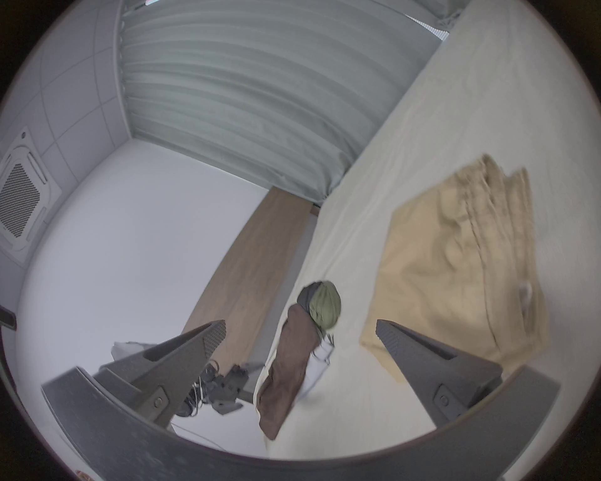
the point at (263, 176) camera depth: 132 cm
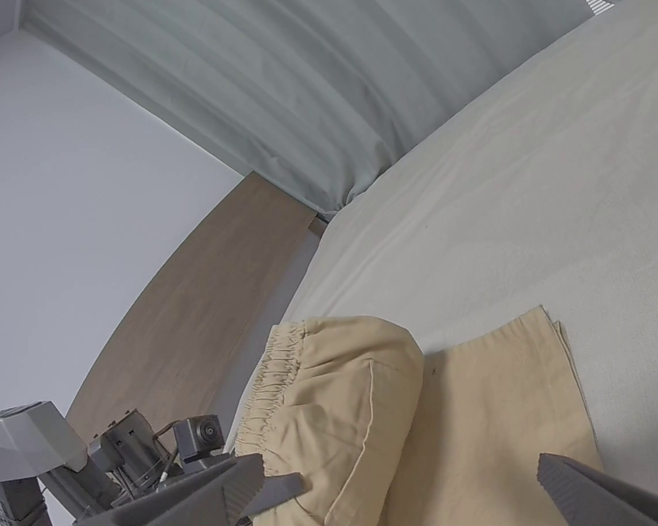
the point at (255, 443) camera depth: 18 cm
